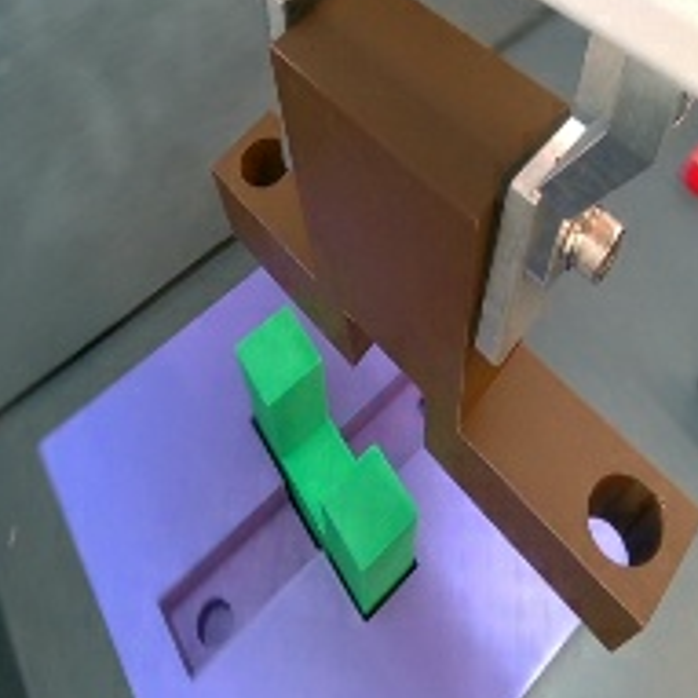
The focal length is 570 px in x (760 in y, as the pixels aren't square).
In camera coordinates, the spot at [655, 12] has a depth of 61 millimeters.
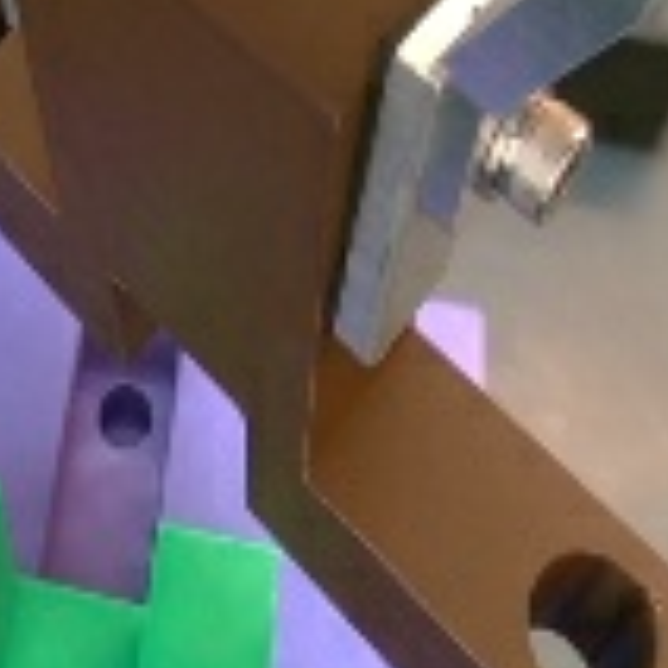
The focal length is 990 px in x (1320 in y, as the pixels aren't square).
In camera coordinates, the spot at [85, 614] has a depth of 270 millimeters.
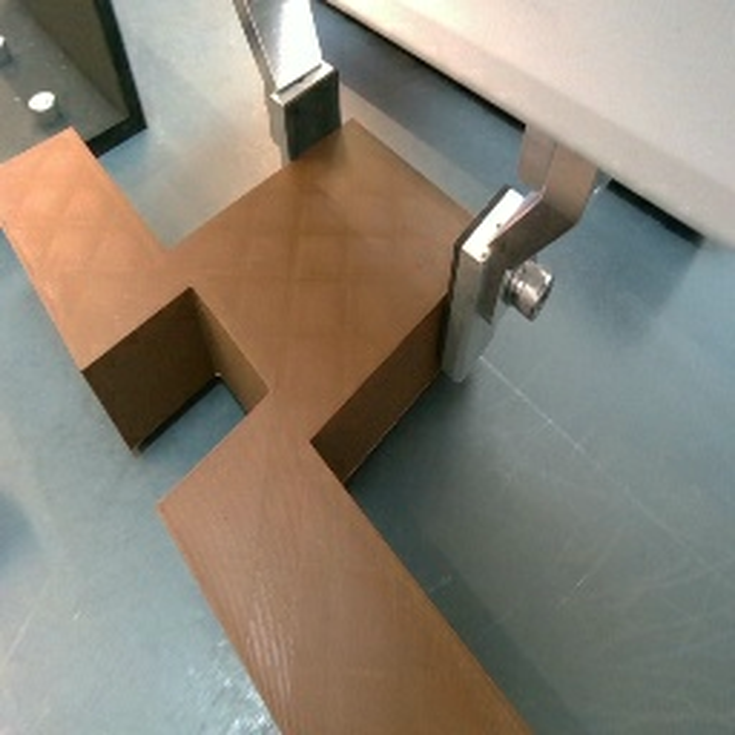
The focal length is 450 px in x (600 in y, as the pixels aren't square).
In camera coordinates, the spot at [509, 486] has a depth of 130 millimeters.
